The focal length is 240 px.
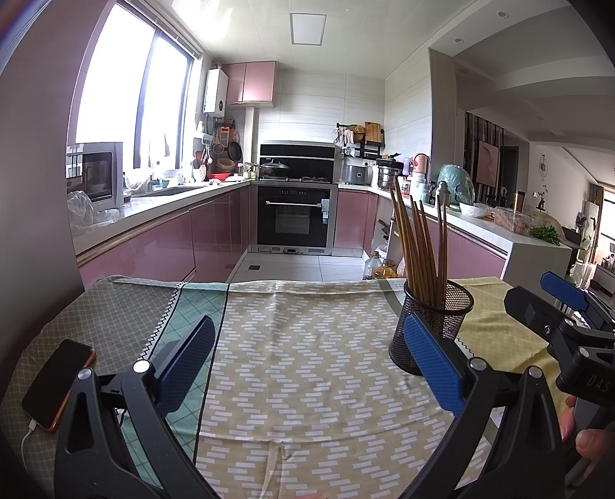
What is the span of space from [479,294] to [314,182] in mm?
2182

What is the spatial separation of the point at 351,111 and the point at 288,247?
1864 mm

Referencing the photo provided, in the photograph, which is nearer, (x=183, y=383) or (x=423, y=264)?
(x=183, y=383)

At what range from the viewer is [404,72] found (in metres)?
1.838

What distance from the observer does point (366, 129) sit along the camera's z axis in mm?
2614

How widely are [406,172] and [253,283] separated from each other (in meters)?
1.941

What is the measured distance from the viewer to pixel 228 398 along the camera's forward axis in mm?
195

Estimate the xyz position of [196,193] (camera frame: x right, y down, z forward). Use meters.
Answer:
(-0.599, -0.298, 1.141)

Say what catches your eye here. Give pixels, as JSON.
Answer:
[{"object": "phone", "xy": [57, 384]}]

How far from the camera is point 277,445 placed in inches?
5.94

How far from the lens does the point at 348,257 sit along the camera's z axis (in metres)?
2.607

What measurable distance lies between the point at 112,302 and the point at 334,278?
6.258 feet

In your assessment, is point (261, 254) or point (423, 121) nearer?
point (423, 121)

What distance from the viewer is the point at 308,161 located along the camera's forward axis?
8.690 ft

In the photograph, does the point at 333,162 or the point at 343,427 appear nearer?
the point at 343,427

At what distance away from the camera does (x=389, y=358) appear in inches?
10.45

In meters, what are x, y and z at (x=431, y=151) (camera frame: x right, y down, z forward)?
(0.996, -0.794, 1.613)

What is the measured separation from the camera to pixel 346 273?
2.220 m
